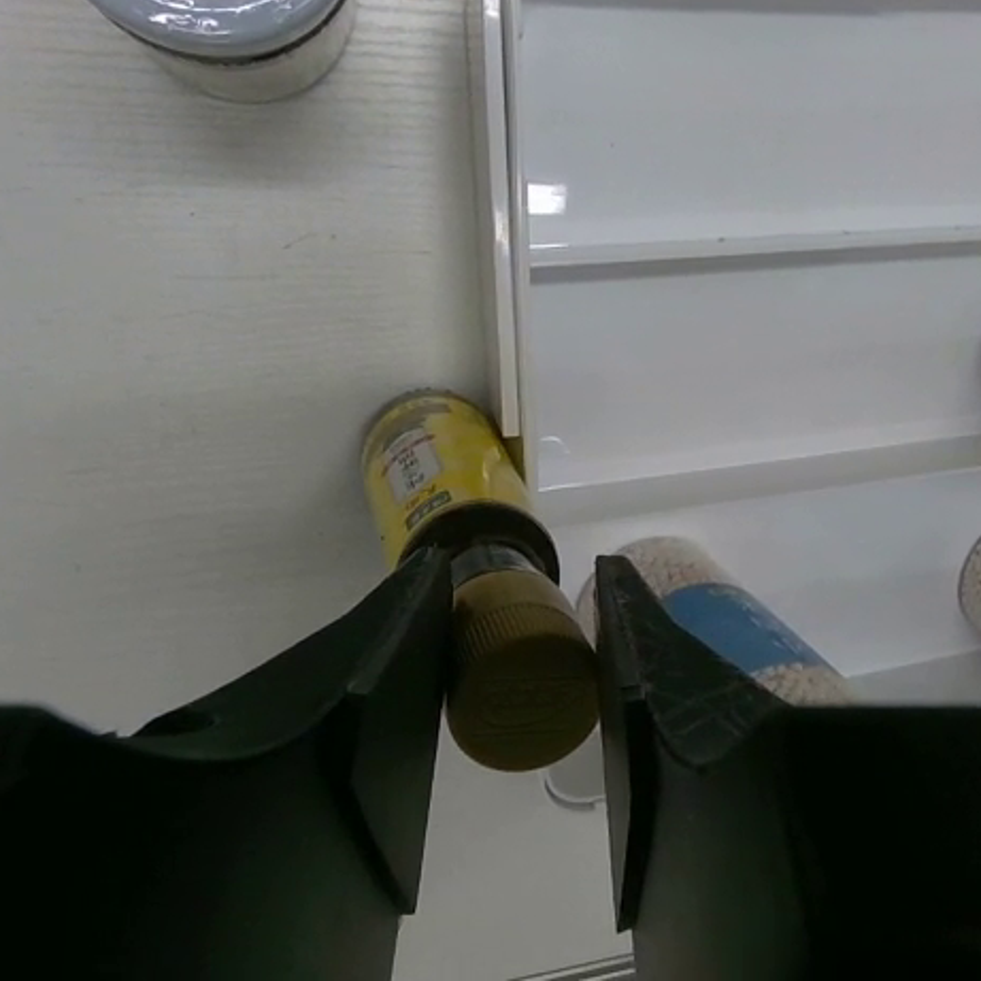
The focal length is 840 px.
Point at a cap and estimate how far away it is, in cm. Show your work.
Location: (522, 684)
Opposite edges: (522, 571), (522, 769)
Size in pixels = 769 - 571 = 198 px
Real size: about 3.3 cm
Depth = focal length * real size / size in pixels = 840 * 3.3 / 198 = 14.0 cm
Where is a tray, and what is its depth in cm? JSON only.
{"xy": [773, 181], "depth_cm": 27.4}
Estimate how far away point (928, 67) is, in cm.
27.6
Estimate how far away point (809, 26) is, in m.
0.261
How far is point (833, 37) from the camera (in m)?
0.264
